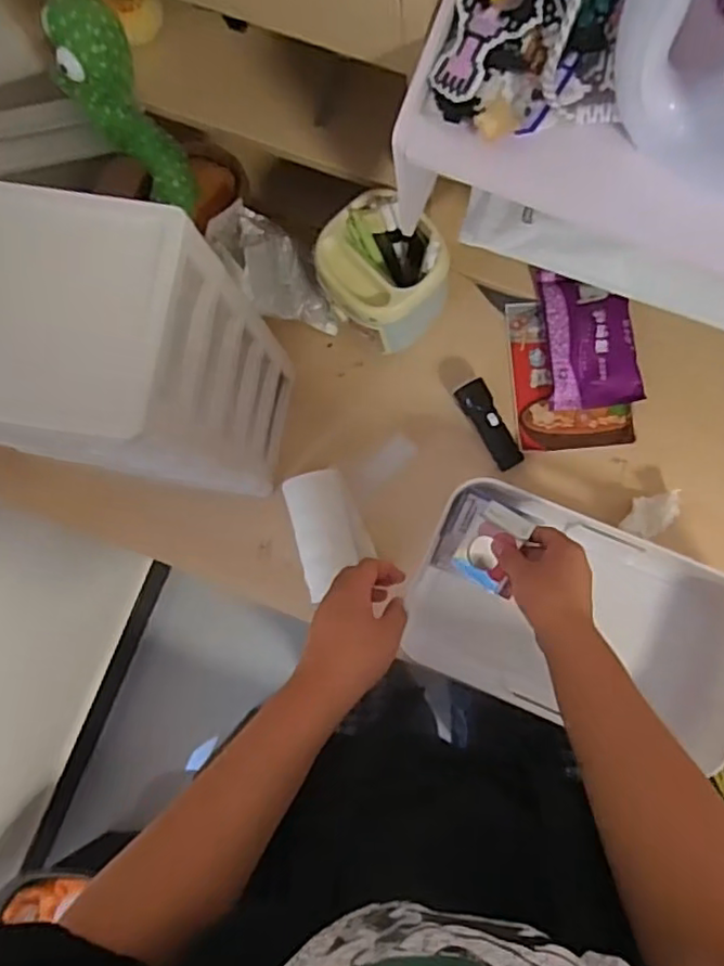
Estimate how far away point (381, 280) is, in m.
0.590
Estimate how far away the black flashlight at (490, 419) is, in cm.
67.8
